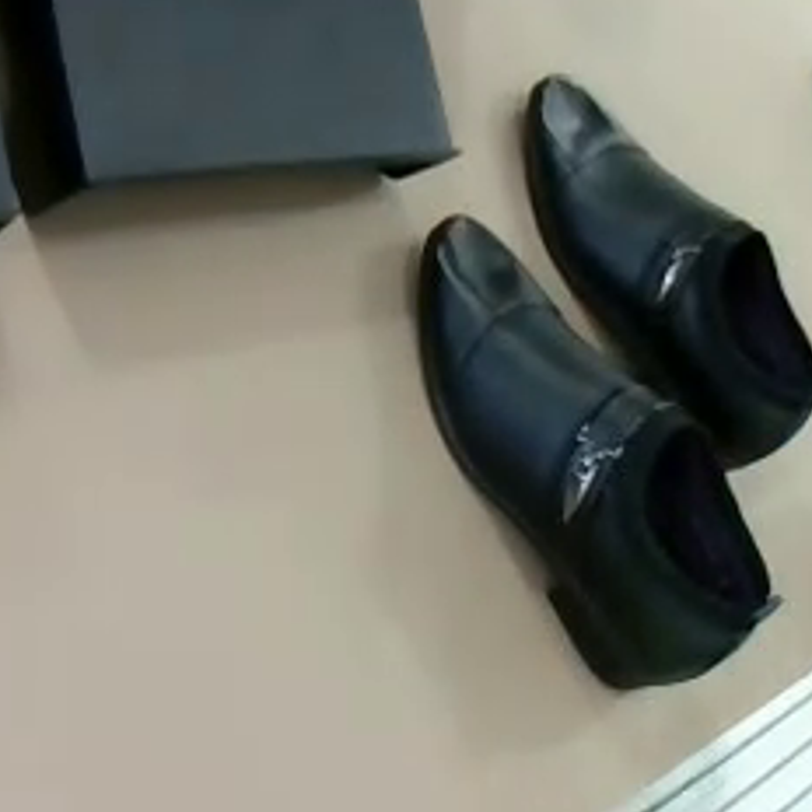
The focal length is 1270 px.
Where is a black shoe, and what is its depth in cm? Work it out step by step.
Location: (600, 474)
Opposite edges: (437, 227), (717, 659)
Span in the image = √((717 − 437)² + (659 − 227)²) = 515 px
Real span ≈ 26.8 cm
Distance from the camera = focal length × real span / span in the image = 1270 × 26.8 / 515 = 66.1 cm
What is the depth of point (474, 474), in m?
0.660
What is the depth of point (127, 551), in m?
0.540
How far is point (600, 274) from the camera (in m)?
0.732
